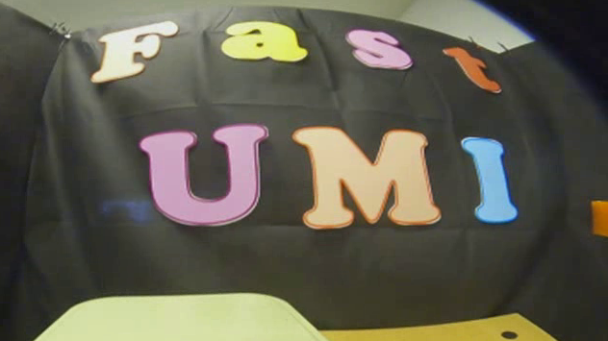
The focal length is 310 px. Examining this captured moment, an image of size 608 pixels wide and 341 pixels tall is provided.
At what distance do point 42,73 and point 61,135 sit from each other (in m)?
0.308

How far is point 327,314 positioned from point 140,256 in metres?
0.546

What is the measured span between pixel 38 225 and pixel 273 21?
104.3 centimetres

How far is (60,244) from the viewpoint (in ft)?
2.127

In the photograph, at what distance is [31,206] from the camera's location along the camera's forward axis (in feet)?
1.976

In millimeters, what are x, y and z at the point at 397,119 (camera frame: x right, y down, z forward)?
(261, -161, 788)

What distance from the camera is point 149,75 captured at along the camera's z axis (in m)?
0.794

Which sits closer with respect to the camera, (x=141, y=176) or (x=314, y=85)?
(x=141, y=176)

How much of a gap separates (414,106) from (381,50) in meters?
0.226

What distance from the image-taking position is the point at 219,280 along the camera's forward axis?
27.87 inches

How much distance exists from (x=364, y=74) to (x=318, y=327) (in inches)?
31.23

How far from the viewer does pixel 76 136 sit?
716mm

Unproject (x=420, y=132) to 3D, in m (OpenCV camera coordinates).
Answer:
(0.323, -0.129, 0.778)

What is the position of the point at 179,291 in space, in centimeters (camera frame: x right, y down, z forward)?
(-32.2, 37.0, 70.1)

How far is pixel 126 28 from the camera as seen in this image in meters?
0.892

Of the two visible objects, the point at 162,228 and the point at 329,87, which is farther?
the point at 329,87

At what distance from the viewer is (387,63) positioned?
0.849 metres

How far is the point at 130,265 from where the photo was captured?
688 mm

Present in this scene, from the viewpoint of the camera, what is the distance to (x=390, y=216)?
74.1 centimetres

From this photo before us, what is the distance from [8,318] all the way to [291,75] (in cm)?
110.3

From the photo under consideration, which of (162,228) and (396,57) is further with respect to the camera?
(396,57)
